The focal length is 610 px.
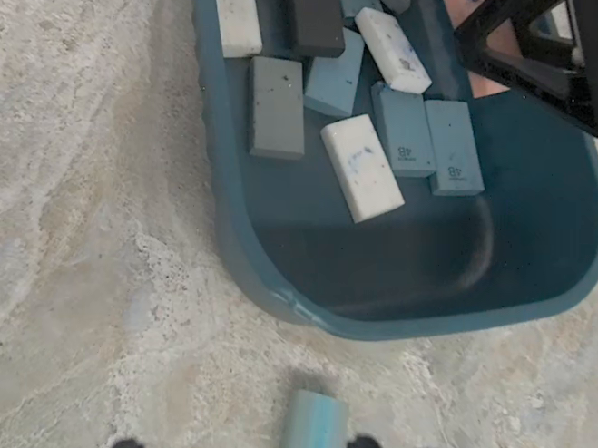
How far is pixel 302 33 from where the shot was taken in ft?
0.912

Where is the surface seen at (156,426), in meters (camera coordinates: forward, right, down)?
(0.244, -0.055, 0.070)

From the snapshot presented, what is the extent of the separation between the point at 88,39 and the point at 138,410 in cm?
14.9

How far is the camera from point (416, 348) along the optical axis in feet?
0.954

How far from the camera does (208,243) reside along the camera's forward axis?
0.265 meters

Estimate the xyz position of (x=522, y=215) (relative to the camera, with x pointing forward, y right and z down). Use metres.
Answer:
(0.294, 0.101, -0.006)

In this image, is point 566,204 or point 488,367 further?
point 488,367

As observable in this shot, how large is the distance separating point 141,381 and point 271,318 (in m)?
0.058

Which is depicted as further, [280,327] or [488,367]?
[488,367]

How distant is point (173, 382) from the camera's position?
0.249m

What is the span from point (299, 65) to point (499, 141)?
10.3 cm

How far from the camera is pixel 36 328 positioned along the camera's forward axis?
23.4 cm

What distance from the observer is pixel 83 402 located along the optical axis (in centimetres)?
23.6

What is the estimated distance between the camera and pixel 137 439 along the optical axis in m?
0.241

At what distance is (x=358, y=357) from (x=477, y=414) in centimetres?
6.0

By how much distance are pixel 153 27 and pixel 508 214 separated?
0.188 meters

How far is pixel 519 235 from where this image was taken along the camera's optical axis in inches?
11.64

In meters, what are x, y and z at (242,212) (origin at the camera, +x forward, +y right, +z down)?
(0.204, -0.019, -0.004)

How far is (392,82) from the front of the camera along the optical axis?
28.8 centimetres

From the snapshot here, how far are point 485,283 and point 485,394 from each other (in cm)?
4.6
